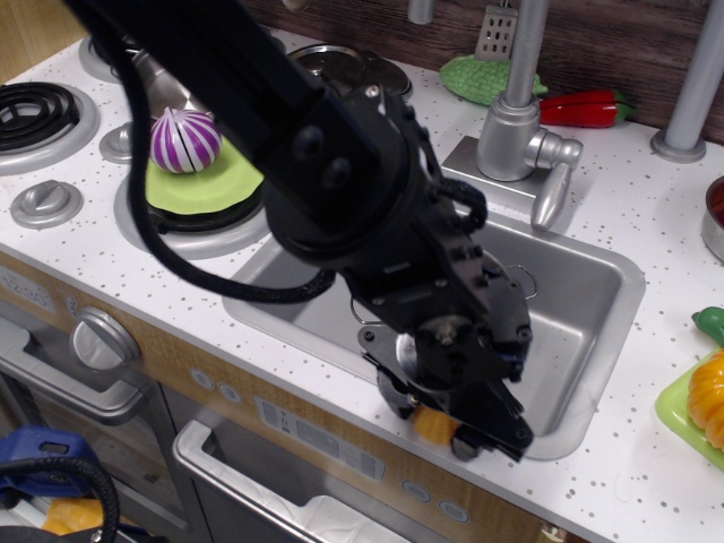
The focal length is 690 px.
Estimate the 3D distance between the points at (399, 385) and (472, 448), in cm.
5.0
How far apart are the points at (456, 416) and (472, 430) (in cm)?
1.7
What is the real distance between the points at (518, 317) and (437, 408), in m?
0.09
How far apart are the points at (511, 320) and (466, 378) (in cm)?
3.0
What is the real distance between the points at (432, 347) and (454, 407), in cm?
9.7
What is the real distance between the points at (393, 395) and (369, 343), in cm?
3.2
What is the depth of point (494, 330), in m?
0.28
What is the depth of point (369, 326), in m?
0.37
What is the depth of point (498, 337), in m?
0.28
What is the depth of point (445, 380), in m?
0.28
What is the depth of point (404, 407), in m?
0.41
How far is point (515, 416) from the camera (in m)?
0.34
